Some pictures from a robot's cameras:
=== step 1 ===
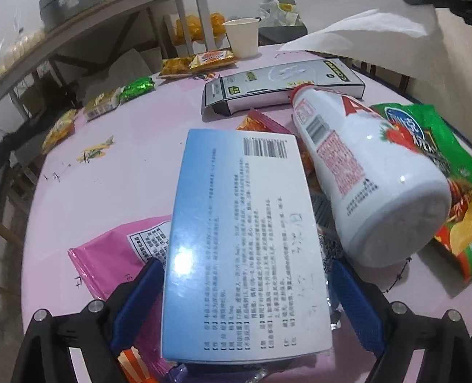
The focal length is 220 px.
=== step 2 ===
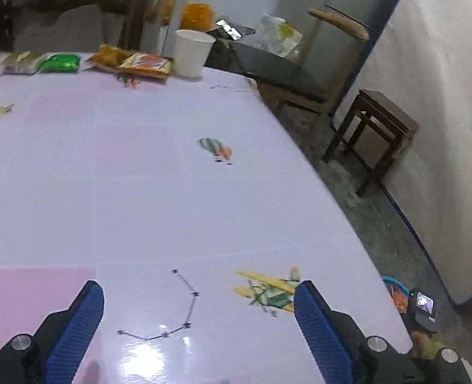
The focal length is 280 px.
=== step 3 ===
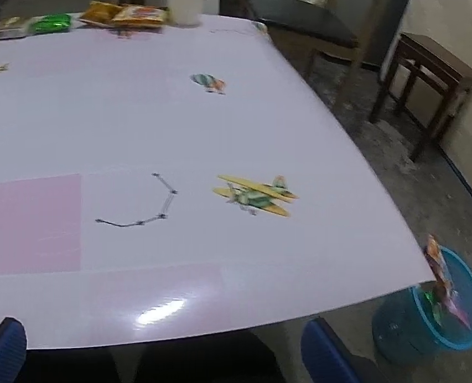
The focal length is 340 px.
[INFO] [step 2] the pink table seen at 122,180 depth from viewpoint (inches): 10.3
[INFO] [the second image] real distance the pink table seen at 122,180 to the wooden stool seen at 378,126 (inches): 52.1
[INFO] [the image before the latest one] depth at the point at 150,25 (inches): 53.6
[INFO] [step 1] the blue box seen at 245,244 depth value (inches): 3.7
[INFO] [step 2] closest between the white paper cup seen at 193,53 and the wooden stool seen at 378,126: white paper cup
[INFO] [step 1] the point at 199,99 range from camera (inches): 11.9
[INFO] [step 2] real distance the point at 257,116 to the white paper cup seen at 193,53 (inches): 6.4
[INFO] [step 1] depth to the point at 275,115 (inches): 9.6
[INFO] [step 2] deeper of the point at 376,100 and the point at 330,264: point at 376,100
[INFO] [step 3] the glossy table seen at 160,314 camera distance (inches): 7.8
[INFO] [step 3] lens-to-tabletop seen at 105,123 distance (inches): 12.6
